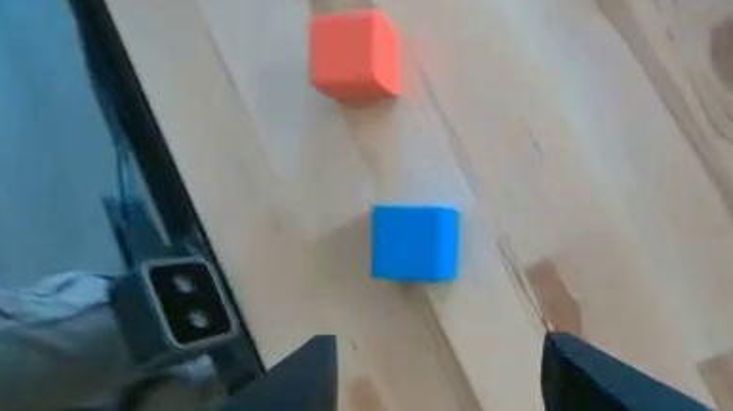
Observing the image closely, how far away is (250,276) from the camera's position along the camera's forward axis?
1.031 feet

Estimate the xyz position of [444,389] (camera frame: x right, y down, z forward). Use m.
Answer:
(0.035, 0.083, 0.272)

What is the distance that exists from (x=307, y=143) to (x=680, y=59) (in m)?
0.167

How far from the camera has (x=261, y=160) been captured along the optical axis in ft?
1.033

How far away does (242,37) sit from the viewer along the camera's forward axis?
0.323 m

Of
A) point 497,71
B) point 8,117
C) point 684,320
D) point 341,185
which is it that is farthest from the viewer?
point 8,117

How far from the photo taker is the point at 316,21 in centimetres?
27.2

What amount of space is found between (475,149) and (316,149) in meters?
0.077

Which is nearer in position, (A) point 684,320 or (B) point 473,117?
(A) point 684,320

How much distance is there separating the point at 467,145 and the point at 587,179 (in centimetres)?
5.4

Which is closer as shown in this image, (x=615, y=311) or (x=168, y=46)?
(x=615, y=311)

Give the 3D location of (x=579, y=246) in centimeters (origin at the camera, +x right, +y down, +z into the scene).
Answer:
(8.9, 1.7, 25.5)

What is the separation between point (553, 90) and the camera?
0.863ft

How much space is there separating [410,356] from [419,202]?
0.232 feet

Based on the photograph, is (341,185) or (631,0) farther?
(341,185)

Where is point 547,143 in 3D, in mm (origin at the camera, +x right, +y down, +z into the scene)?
(77, -26, 262)

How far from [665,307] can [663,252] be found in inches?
0.87

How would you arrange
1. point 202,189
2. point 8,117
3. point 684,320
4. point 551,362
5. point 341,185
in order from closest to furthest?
point 551,362
point 684,320
point 341,185
point 202,189
point 8,117

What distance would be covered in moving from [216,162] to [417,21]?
0.408ft

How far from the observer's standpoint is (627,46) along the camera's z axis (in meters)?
0.253

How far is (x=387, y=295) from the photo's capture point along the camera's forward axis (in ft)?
0.935

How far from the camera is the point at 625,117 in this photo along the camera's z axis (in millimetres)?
251

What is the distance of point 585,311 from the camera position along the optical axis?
252 millimetres
